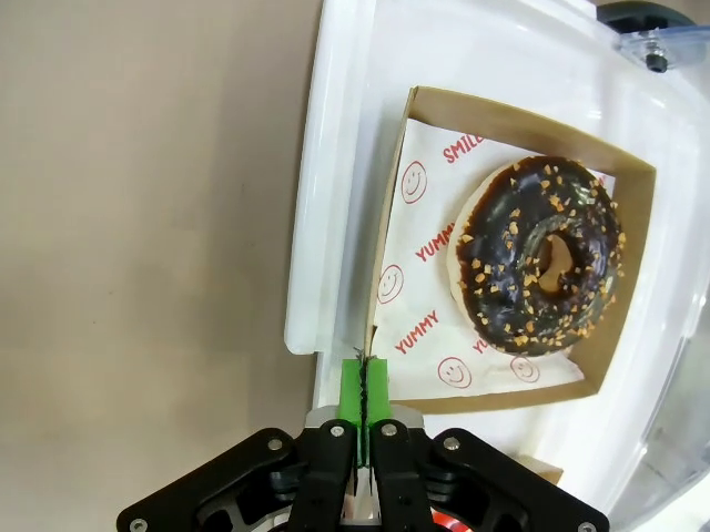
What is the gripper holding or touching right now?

Its green fingertips are closed at the edge of the cardboard box and appear to be gripping or touching its wall.

Which is the more distant of point (494, 263) and point (566, 364)?

point (566, 364)

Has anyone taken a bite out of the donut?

No, the donut looks whole.

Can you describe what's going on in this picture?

A black gripper with green fingertips reaches toward a shallow brown cardboard box that sits in a white plastic container. Inside the box, a chocolate-glazed donut sprinkled with golden bits rests on white paper printed with red smiley faces and words. A plain beige surface fills the left side of the view.

